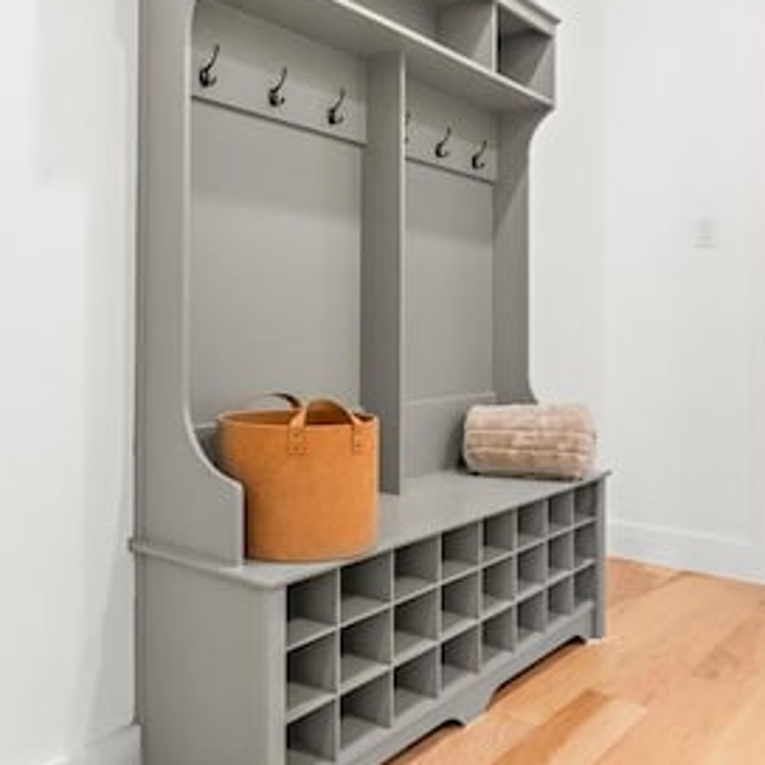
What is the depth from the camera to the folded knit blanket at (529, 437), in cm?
236.9
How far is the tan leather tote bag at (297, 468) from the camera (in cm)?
159.2
